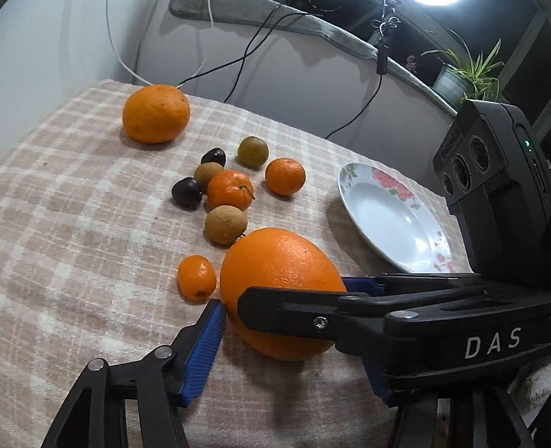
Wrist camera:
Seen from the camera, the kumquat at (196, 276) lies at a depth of 13.5 cm.
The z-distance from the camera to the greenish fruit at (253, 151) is 24.4 cm.
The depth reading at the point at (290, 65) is 43.1 cm.
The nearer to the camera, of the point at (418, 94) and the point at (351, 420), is the point at (351, 420).
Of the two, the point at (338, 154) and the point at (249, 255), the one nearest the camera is the point at (249, 255).
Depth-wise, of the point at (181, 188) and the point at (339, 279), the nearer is the point at (339, 279).
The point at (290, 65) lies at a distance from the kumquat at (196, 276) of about 47.1 cm.
